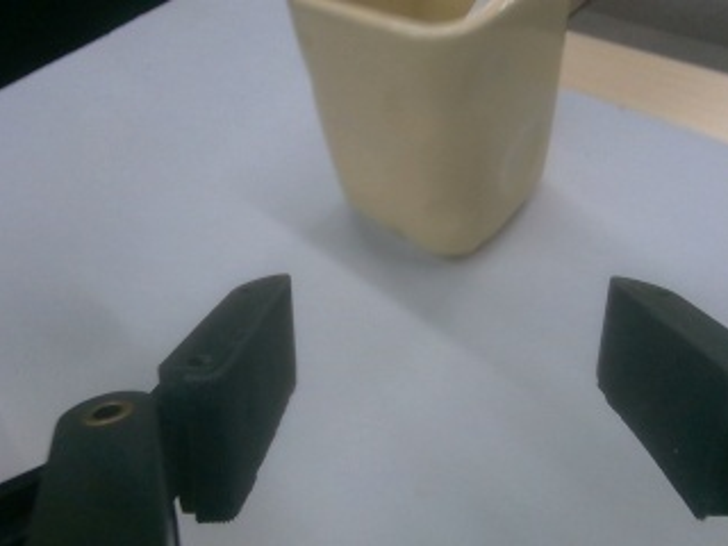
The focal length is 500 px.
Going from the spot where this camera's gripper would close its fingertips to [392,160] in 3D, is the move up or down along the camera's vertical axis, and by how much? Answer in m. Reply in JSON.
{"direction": "up", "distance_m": 0.052}

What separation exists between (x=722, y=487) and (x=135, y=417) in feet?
0.263

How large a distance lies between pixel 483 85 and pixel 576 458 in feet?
0.433

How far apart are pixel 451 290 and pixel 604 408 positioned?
0.258ft

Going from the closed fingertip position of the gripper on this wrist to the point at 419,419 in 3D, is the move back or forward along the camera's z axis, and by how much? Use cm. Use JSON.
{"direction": "forward", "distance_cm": 7.6}

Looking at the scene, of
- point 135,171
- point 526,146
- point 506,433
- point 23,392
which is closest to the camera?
point 506,433

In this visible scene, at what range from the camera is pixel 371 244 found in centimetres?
24.4

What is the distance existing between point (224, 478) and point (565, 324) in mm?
167

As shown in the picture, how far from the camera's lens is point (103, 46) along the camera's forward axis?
412 mm

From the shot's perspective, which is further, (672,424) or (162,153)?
(162,153)

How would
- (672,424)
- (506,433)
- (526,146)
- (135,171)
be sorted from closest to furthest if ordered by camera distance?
(672,424) → (506,433) → (526,146) → (135,171)

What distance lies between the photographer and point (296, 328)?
22.2cm

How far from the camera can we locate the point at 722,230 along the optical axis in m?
0.213

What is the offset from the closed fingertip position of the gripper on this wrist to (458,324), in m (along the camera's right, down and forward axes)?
(0.022, 0.015, 0.098)

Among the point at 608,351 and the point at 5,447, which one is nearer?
the point at 608,351

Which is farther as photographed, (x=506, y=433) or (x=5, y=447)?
(x=5, y=447)

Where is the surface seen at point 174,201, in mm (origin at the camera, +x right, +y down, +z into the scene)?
(-106, -40, 287)

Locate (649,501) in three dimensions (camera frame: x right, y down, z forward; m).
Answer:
(0.095, 0.076, 0.156)

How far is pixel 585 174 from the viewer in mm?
249

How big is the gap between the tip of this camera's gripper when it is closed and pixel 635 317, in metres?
0.042

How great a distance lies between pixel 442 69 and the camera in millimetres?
151

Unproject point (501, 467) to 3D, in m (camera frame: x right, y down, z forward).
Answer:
(0.049, 0.069, 0.171)

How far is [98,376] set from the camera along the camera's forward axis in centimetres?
22.4

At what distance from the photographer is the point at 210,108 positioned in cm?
33.8

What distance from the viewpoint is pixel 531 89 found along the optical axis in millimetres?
180

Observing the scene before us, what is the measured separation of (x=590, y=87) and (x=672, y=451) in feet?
1.028

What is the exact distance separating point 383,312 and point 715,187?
17.5 cm
